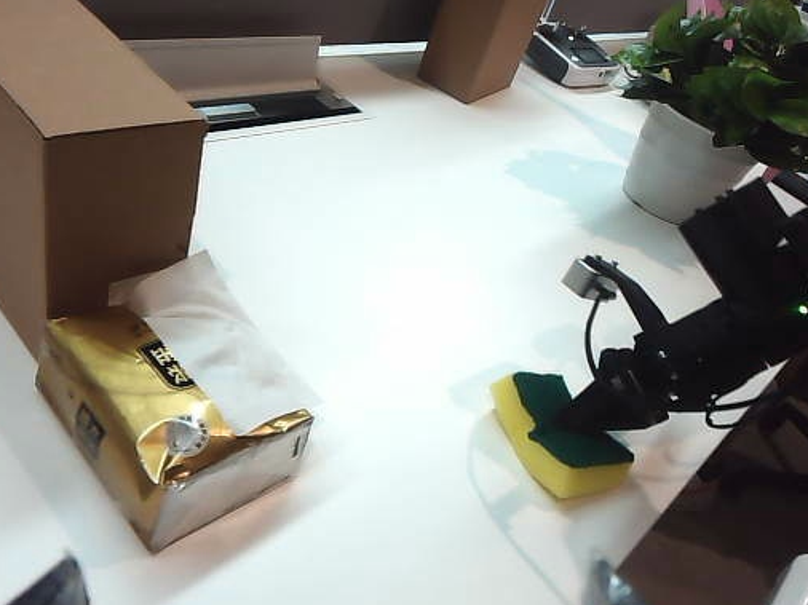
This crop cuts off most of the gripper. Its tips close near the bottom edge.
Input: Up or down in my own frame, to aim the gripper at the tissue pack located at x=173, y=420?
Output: Down.
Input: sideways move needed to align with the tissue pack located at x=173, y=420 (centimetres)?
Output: 11.5 centimetres left.
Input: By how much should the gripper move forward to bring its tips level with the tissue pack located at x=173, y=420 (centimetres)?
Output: 23.8 centimetres.
